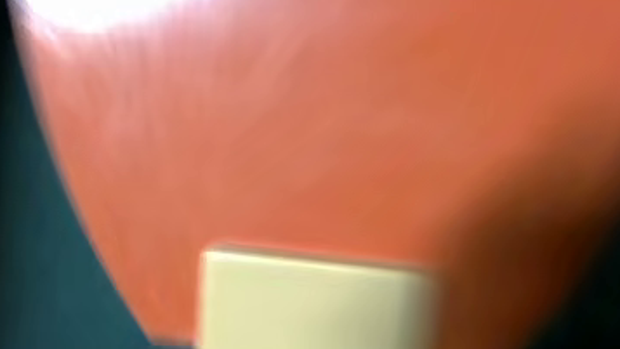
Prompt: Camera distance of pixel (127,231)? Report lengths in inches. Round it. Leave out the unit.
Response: 3

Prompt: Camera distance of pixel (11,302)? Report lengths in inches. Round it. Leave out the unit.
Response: 5

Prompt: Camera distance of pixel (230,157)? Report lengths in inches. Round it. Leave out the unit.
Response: 3

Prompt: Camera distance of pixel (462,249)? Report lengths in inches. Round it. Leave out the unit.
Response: 3

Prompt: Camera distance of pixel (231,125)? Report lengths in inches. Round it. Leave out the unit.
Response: 3

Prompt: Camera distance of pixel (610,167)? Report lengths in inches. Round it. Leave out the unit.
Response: 3

